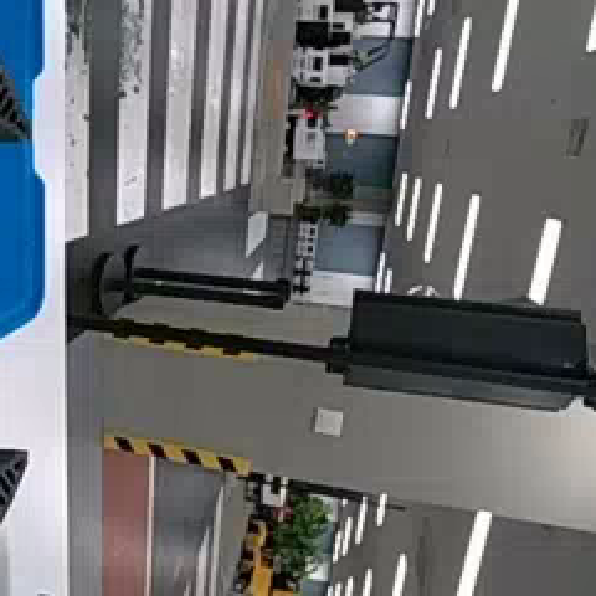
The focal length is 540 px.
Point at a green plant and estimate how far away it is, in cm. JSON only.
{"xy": [299, 532], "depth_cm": 1027.1}
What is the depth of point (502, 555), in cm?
406.1
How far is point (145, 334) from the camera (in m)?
1.836
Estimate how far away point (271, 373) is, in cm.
258.8
